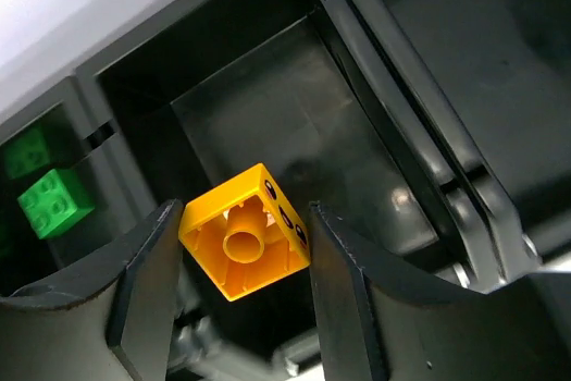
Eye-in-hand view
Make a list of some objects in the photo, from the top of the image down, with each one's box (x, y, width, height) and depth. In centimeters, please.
1. green plastic block: [4, 126, 47, 54], 22.7 cm
2. green plastic block: [18, 169, 76, 69], 25.9 cm

